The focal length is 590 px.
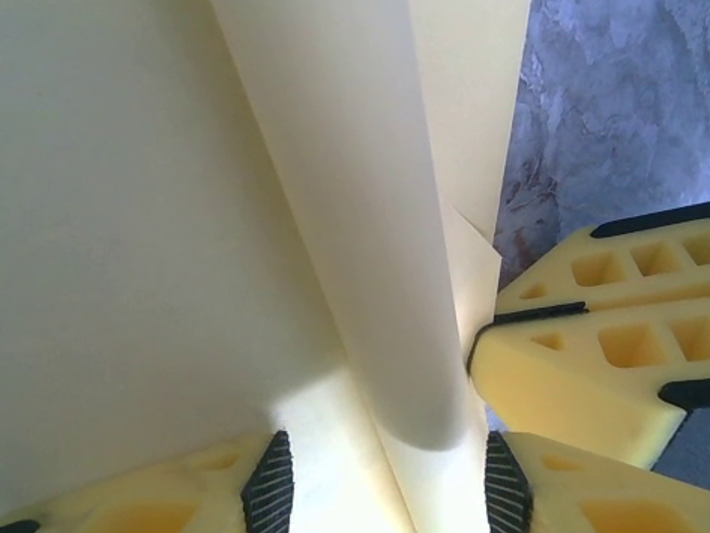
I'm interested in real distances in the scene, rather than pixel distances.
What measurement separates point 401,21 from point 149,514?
0.07m

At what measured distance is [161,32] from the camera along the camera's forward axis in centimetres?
6.2

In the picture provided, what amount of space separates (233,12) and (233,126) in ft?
0.04

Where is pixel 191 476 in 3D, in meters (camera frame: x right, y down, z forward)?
(-0.020, 0.026, 0.075)

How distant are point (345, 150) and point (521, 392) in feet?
0.20

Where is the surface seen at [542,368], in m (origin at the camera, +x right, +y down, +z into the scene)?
(0.034, 0.019, 0.108)

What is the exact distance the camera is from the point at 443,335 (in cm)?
10.8

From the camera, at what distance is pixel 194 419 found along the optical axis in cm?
8.3

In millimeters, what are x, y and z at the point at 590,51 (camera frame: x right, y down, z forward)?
(52, -48, 127)

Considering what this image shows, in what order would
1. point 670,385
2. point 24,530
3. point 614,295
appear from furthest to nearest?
point 614,295 → point 670,385 → point 24,530

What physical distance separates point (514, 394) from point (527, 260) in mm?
35

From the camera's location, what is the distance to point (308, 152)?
76mm

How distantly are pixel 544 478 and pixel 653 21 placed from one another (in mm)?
125

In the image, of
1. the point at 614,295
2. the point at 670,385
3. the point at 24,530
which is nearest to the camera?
the point at 24,530

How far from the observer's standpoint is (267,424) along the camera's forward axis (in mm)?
94

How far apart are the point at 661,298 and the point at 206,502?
0.09 metres

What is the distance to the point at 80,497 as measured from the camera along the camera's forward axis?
0.230 ft

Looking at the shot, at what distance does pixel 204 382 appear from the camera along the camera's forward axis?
0.08 metres

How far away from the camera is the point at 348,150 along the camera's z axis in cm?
7.9

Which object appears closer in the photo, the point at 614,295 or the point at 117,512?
the point at 117,512

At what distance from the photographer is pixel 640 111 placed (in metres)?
0.16

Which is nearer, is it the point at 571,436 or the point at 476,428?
the point at 571,436

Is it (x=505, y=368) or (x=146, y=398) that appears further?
(x=505, y=368)
